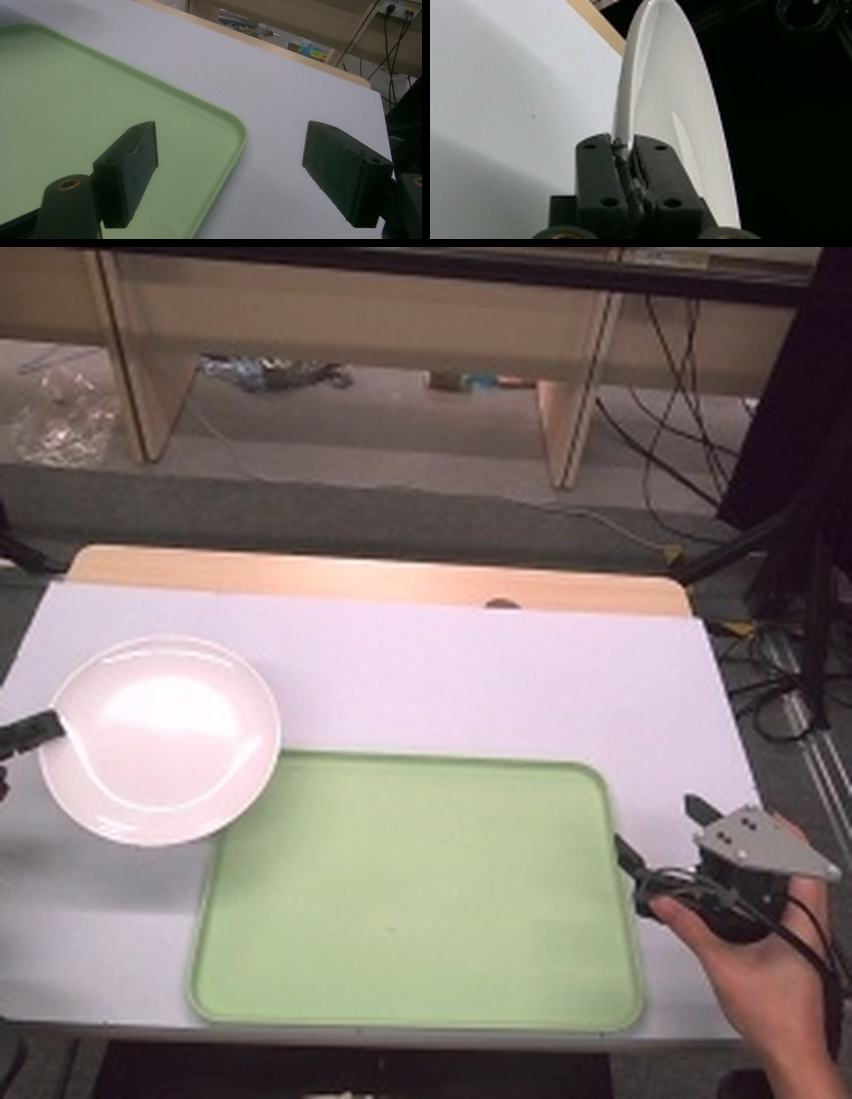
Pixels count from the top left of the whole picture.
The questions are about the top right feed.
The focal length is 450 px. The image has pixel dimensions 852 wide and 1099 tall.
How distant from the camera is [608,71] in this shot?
45.3 centimetres

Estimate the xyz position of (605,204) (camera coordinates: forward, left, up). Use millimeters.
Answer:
(86, 7, -17)

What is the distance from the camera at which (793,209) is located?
1.23 metres

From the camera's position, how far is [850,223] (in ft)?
3.90

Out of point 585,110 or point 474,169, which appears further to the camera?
point 585,110

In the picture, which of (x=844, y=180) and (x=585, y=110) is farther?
(x=844, y=180)

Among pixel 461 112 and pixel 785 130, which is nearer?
pixel 461 112

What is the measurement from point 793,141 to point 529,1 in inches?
40.07

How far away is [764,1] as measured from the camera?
1217 millimetres

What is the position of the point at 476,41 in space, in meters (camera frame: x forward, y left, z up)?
(0.258, 0.098, 0.046)

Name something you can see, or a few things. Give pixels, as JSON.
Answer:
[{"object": "plate", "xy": [669, 91]}]

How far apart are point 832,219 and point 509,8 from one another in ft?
3.65

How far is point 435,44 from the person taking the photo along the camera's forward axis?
223 mm

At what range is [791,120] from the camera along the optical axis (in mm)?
1232

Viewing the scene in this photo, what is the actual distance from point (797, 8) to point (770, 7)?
2.70 inches

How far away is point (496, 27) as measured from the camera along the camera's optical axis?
0.29 metres

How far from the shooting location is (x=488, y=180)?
220mm
